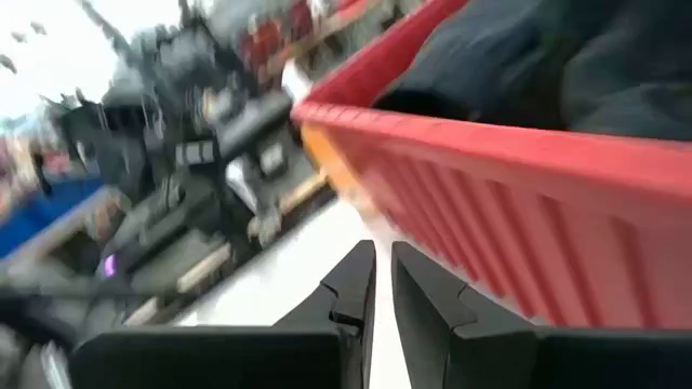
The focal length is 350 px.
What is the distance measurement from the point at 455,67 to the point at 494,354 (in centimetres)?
28.9

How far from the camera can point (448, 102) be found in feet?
0.962

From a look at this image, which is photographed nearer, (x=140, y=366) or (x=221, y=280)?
(x=140, y=366)

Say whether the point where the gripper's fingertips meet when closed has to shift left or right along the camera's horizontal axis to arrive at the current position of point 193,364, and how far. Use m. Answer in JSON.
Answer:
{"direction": "left", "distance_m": 0.026}

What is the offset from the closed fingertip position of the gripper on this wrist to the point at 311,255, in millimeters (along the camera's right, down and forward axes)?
(-70, 83, 488)

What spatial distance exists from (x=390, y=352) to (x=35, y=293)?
62.8 centimetres

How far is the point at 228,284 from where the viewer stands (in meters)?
0.672

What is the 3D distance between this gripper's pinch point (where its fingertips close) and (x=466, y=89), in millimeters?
227

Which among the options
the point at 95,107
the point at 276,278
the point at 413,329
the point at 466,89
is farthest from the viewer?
the point at 276,278

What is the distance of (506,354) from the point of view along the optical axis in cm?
4.5

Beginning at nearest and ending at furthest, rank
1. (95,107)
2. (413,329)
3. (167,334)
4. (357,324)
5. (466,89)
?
(167,334)
(357,324)
(413,329)
(466,89)
(95,107)

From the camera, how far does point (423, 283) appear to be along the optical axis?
77 millimetres

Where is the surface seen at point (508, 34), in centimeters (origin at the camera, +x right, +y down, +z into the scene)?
(13.4, -13.5, 28.9)

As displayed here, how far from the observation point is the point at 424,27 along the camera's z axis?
446 mm

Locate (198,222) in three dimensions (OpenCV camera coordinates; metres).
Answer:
(-0.271, 0.047, 0.637)

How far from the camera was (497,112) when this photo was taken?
0.298 metres

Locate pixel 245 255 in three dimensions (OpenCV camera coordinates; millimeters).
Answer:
(-199, 118, 691)

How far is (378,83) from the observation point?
0.439 metres

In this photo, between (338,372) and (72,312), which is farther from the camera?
(72,312)

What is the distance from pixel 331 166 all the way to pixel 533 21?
0.289 meters

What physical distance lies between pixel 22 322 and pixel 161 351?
2.634 feet

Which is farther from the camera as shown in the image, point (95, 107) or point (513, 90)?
point (95, 107)

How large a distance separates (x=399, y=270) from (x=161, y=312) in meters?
0.740

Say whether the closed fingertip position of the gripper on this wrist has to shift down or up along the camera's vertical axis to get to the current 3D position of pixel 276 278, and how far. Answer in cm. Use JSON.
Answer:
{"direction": "down", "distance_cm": 12.2}

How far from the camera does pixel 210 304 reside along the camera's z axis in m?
0.650

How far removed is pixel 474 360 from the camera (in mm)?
54
